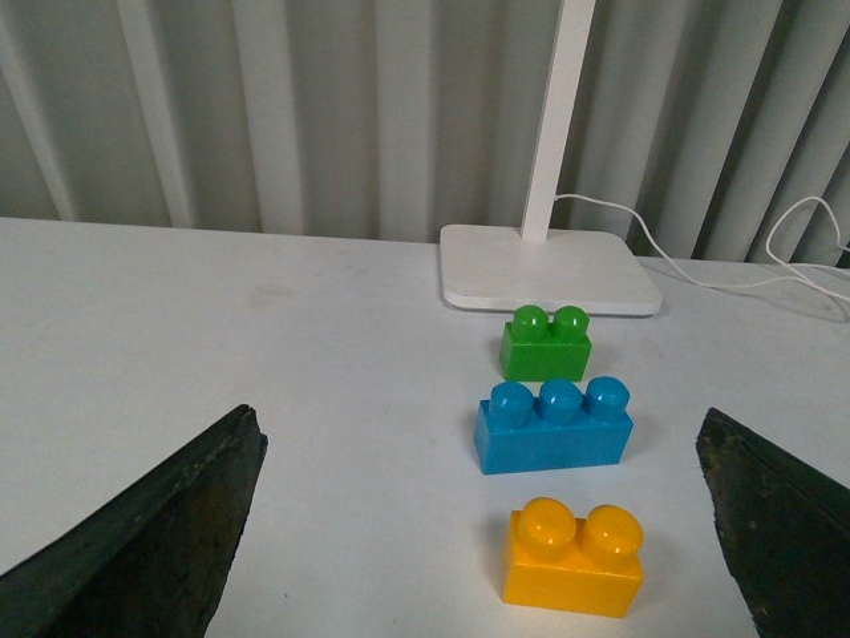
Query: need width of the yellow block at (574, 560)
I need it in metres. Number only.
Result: 0.066
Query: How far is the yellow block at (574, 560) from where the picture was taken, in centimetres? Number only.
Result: 25.7
